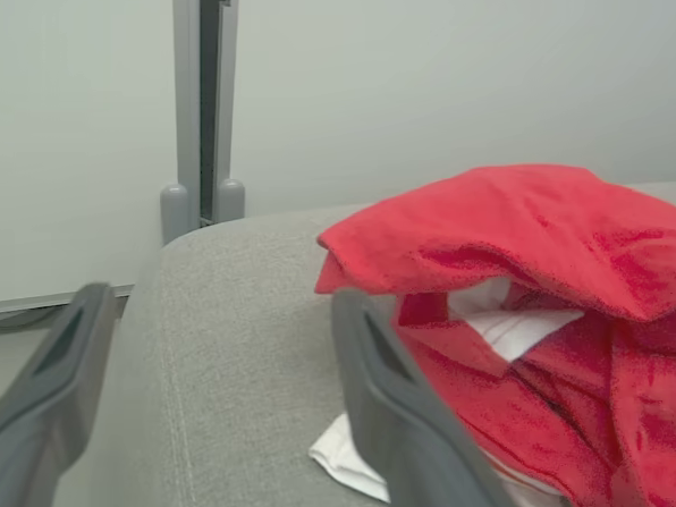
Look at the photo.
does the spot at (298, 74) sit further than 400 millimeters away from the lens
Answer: yes
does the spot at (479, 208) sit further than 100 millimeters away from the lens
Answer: yes
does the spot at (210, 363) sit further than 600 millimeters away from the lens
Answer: no
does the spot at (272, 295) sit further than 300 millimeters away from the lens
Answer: yes
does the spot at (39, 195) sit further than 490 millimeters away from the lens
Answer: yes
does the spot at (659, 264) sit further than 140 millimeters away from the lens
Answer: yes
